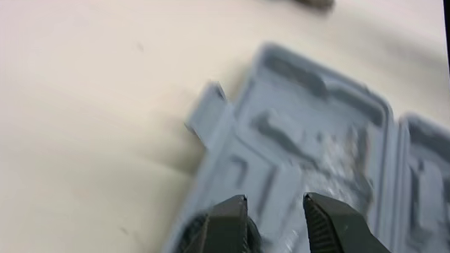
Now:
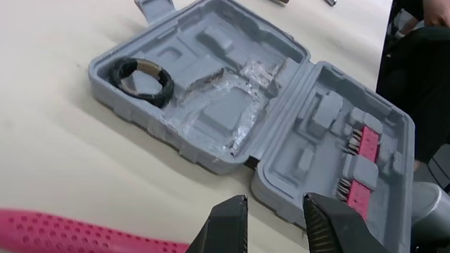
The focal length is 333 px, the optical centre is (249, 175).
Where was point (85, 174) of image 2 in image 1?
out of view
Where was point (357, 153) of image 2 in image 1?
out of view
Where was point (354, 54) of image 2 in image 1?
[421, 65]
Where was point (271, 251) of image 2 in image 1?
out of view
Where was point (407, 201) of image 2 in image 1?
out of view
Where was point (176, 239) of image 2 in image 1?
out of view
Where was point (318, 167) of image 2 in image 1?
out of view
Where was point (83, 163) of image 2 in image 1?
out of view
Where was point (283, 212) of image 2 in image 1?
out of view
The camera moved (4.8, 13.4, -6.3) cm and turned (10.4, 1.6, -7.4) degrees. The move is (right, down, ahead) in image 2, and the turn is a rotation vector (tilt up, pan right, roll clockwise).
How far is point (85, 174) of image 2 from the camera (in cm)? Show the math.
In image 1: out of view, so can't triangulate
Estimated depth ≈ 19.0 cm
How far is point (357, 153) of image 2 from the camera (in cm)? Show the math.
In image 1: out of view, so can't triangulate
Estimated depth ≈ 27.9 cm
